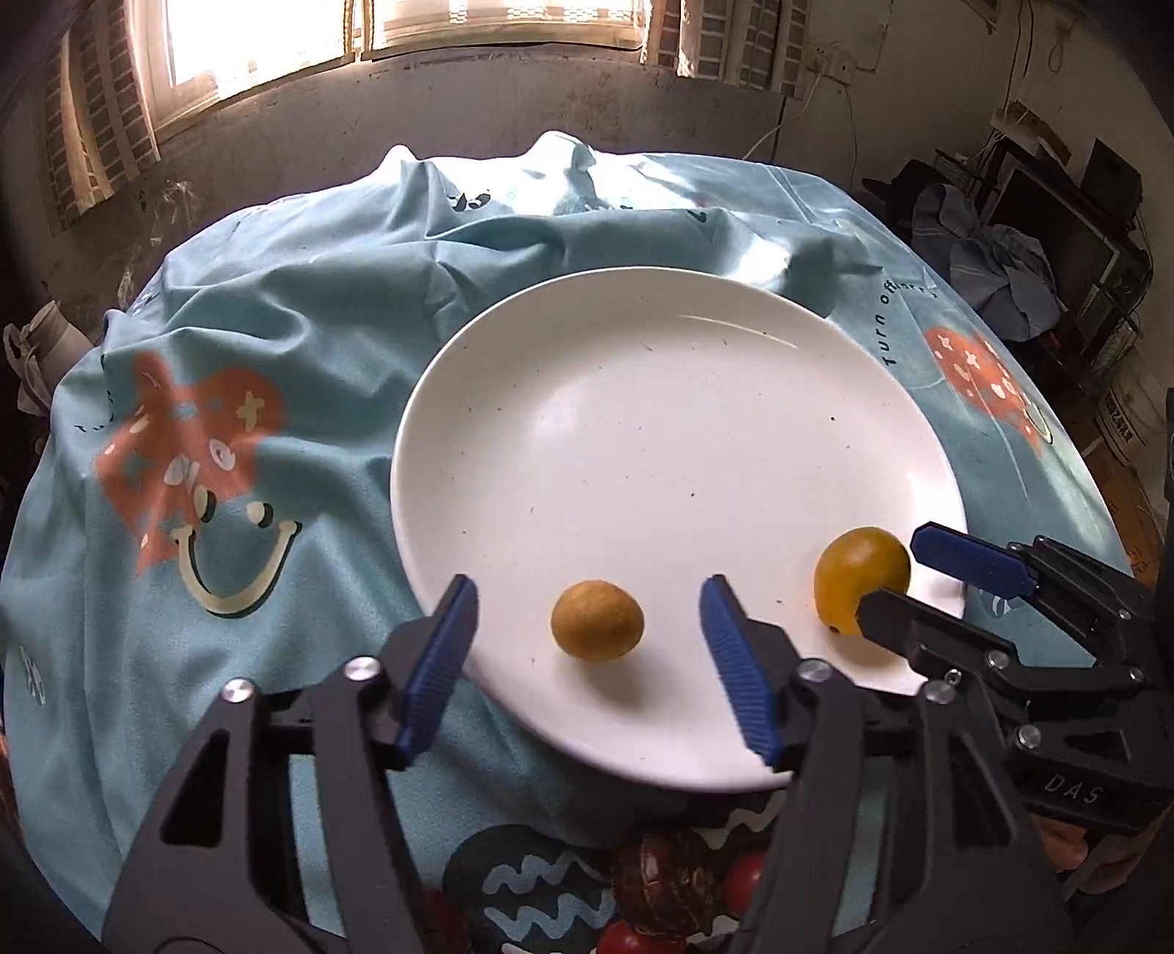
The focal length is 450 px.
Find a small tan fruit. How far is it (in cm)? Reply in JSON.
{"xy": [596, 621], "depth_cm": 11.9}
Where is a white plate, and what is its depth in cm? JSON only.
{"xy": [661, 353], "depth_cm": 23.8}
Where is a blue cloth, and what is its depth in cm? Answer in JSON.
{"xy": [243, 309], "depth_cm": 19.0}
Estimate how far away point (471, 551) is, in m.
0.16
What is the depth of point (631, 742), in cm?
11.4
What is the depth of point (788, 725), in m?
0.06
